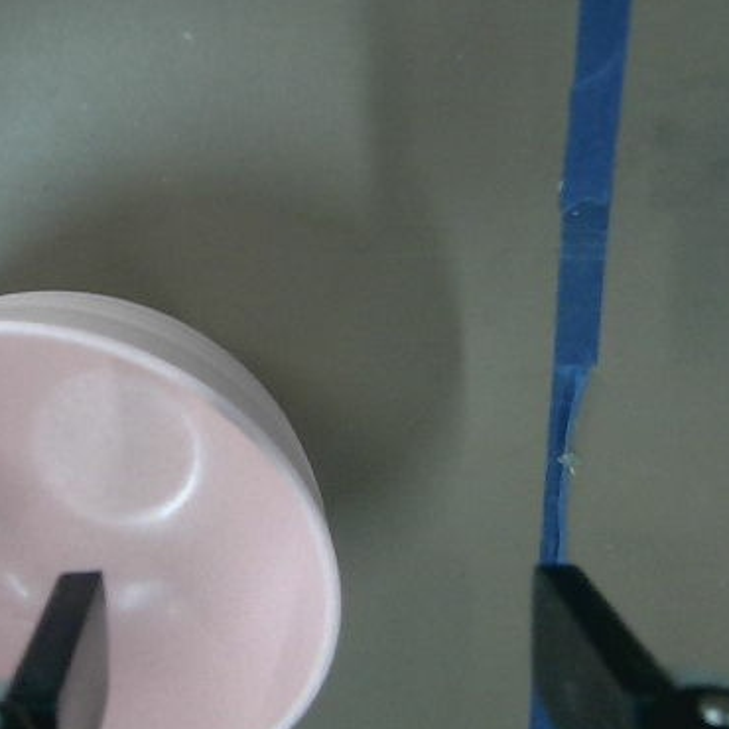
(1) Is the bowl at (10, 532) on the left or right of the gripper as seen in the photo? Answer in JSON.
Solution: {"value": "left"}
